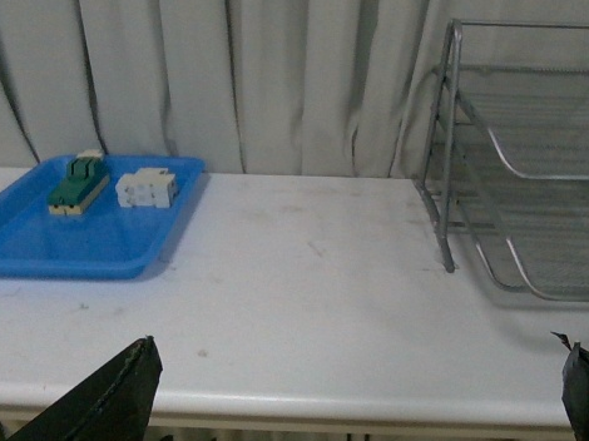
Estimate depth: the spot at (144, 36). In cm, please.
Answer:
70.7
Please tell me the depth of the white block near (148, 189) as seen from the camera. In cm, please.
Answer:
70.9
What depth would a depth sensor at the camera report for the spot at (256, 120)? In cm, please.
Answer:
77.1
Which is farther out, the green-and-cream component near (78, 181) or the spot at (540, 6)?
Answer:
green-and-cream component near (78, 181)
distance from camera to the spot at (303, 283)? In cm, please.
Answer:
56.1
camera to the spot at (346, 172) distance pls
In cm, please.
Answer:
80.0
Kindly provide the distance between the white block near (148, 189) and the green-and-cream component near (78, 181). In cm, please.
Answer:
12.3
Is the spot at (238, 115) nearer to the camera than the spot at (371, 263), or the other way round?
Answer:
spot at (371, 263)
